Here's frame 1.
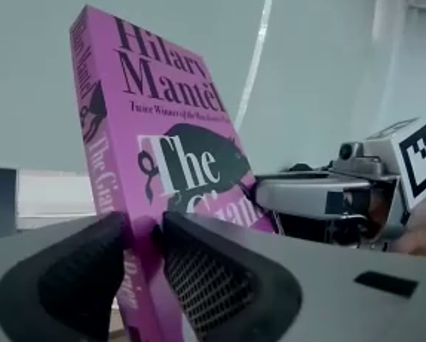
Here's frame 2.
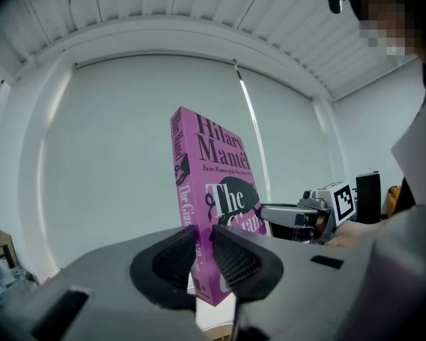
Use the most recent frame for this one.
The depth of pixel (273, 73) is 1155 millimetres.
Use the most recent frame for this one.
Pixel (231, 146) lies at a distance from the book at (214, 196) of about 84 millimetres.
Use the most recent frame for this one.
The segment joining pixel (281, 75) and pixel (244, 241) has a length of 1989 millimetres.
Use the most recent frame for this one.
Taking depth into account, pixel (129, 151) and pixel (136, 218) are 390 millimetres apart.
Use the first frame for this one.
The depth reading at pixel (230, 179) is 183 millimetres.
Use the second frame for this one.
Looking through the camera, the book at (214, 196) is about 127 millimetres away.
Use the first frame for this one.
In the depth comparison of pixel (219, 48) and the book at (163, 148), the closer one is the book at (163, 148).
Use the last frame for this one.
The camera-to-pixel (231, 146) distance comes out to 172 millimetres.
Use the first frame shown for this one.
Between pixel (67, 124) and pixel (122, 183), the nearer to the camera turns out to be pixel (122, 183).
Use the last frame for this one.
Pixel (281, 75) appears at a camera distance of 1190 millimetres.
